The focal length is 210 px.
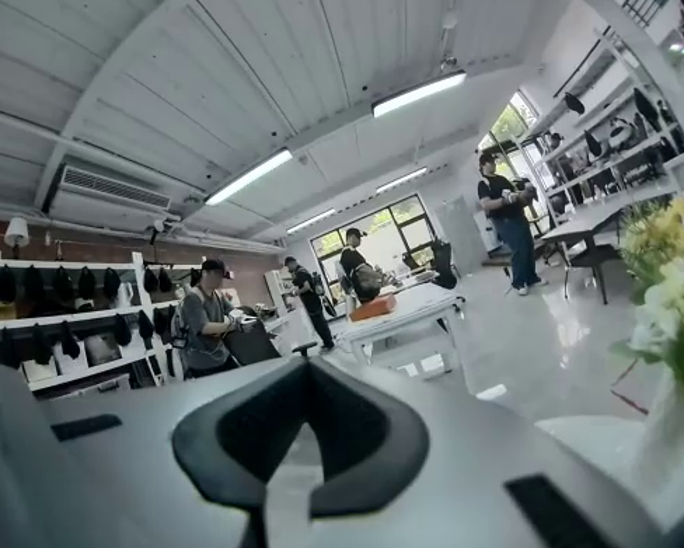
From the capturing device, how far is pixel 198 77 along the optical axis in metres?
0.977

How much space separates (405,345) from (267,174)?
279.4 cm

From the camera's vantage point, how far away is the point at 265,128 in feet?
6.143

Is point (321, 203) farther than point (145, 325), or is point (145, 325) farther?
point (321, 203)

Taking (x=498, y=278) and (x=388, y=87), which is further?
(x=498, y=278)

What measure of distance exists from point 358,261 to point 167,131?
249.1 cm

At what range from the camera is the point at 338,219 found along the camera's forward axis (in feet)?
15.954

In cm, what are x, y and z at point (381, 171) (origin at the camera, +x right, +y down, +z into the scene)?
(82.3, -197.0, 382.2)

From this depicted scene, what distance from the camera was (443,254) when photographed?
10.315 feet

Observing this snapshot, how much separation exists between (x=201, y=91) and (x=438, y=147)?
13.173ft

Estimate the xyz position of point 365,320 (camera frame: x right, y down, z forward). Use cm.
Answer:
(14.5, 28.4, 129.6)

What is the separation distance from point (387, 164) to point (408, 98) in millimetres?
2074

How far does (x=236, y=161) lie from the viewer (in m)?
2.164

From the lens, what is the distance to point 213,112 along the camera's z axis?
4.493 feet

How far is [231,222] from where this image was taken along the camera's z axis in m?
3.658

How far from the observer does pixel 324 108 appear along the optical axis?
1936mm

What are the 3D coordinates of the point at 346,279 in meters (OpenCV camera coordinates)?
(0.063, 0.070, 2.605)

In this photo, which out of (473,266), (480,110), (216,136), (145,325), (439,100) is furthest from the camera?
(473,266)

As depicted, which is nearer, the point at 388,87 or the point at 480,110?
the point at 388,87

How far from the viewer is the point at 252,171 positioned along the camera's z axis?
1.963 metres

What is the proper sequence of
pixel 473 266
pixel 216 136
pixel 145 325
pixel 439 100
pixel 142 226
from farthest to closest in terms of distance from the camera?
pixel 473 266, pixel 439 100, pixel 142 226, pixel 216 136, pixel 145 325

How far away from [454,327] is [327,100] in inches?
94.06

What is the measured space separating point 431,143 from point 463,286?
2.873m
